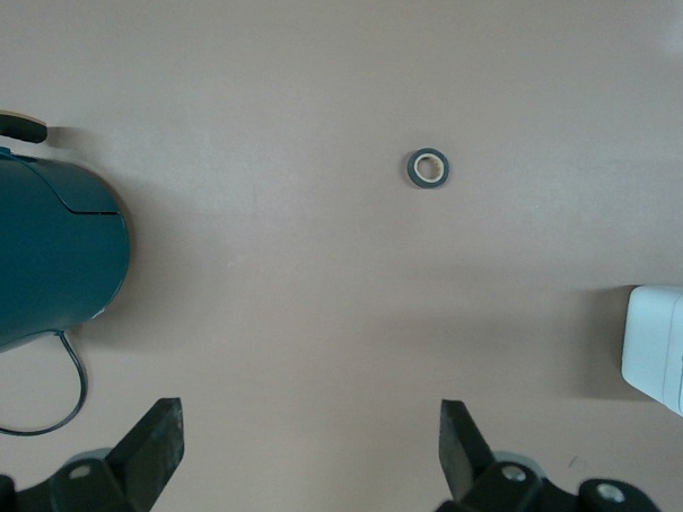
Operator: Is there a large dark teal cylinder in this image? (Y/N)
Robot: Y
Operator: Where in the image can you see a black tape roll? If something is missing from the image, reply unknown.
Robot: (428, 168)
